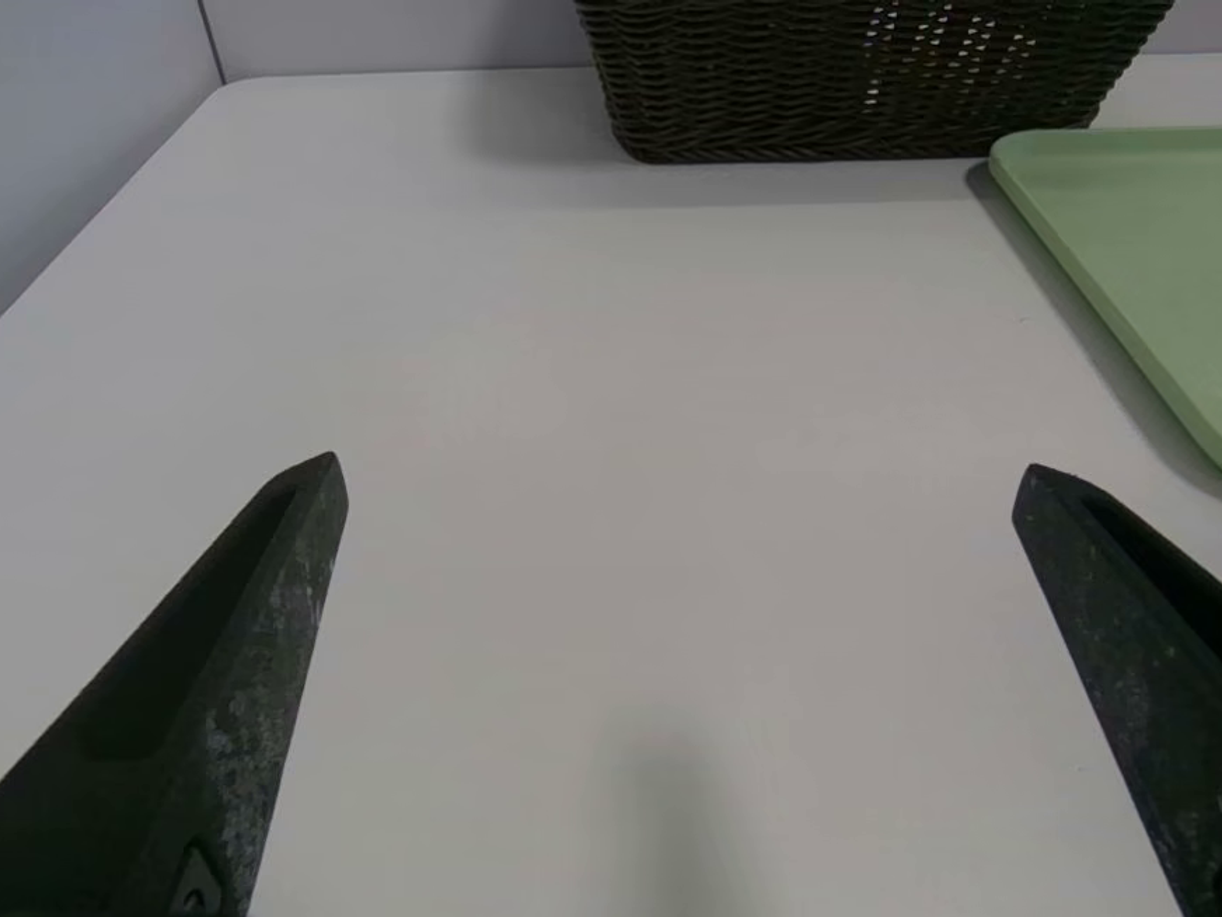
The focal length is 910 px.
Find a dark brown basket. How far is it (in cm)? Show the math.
Pixel: (743, 79)
Opposite edges: (601, 81), (1114, 81)
Size in pixels = 1114 - 601 = 513 px
True size: about 23.6 cm
Distance = focal length * true size / size in pixels = 910 * 23.6 / 513 = 41.9 cm
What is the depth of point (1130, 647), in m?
0.10
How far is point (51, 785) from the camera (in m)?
0.07
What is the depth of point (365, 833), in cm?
19.0
